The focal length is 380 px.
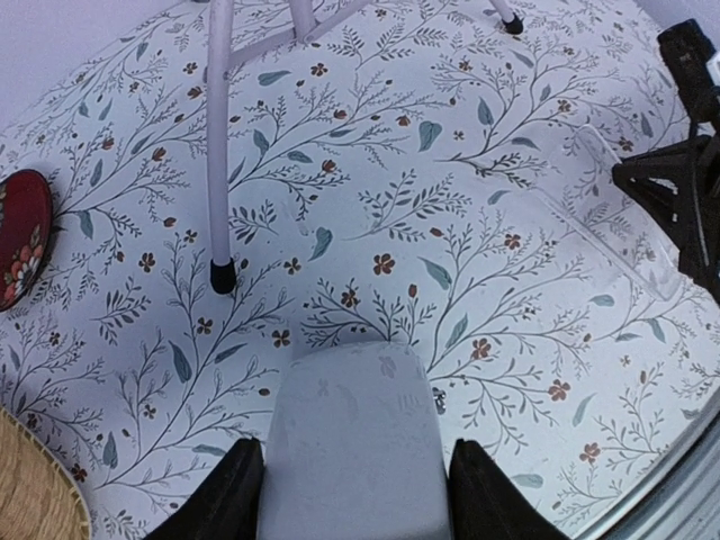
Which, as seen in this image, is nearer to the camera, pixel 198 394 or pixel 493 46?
pixel 198 394

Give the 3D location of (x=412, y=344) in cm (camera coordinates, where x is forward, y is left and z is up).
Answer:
(27.0, -4.0, -5.7)

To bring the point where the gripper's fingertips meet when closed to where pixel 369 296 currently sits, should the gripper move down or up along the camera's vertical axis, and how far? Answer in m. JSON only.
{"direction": "up", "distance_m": 0.029}

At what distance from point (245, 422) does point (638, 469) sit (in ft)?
1.08

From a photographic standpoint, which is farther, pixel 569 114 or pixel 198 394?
pixel 569 114

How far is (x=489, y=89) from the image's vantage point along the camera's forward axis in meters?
0.32

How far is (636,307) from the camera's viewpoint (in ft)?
0.88

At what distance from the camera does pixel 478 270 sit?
28.2 centimetres

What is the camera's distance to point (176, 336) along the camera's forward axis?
27.7 cm

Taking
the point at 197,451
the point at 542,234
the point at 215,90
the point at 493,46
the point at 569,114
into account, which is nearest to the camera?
the point at 215,90

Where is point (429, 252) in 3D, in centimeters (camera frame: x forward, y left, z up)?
(28.7, -5.5, 1.0)

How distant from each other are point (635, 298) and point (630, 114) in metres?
0.20

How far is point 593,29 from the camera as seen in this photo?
1.147ft

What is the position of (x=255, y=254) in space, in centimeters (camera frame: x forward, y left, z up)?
(29.1, 7.8, 0.8)

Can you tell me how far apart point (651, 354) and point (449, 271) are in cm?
20.0

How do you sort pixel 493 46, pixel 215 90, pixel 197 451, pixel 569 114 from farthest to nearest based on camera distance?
pixel 493 46
pixel 569 114
pixel 197 451
pixel 215 90

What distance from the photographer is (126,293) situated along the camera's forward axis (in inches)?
11.30

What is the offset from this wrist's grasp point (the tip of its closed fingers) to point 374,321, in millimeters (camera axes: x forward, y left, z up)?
(182, -12, 11)

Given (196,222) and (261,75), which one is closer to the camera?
(196,222)

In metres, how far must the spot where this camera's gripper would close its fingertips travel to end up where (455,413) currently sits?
0.19

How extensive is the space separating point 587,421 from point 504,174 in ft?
0.70

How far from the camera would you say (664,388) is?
0.818 ft

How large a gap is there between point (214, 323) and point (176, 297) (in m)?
0.04

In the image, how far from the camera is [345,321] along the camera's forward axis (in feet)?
0.91

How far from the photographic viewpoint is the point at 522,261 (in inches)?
11.12

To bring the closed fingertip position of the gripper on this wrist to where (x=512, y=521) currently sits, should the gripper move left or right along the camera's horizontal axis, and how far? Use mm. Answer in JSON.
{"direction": "right", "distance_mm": 28}

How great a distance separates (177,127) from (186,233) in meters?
0.11
